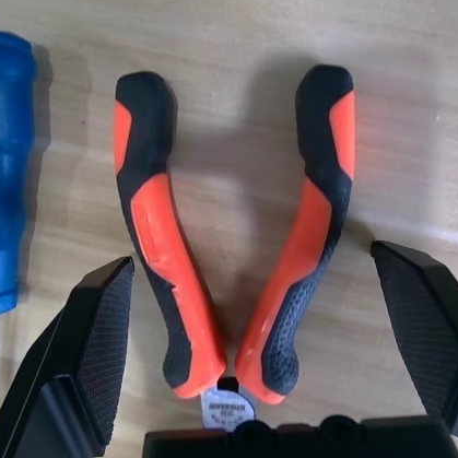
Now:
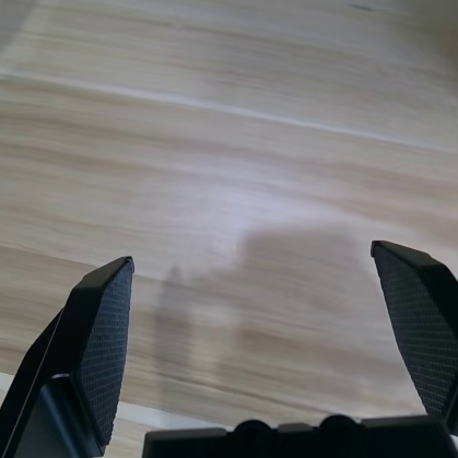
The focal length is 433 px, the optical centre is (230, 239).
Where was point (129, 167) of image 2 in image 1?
hidden
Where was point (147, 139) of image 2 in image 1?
out of view
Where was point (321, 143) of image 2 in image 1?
out of view
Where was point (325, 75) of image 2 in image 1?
out of view
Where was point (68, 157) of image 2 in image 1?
[334, 329]
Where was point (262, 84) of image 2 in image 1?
out of view
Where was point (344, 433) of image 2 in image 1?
on the gripper
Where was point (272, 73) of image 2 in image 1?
out of view
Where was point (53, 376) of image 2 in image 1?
on the gripper
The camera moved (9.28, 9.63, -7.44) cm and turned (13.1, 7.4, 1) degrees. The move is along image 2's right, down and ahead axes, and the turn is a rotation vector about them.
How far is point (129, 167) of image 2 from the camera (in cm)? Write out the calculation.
Match in image 1: hidden, so can't triangulate
Depth by eye ~ 20.1 cm
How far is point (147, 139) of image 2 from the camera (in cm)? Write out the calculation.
Match in image 1: out of view, so can't triangulate
Depth by eye ~ 20.1 cm
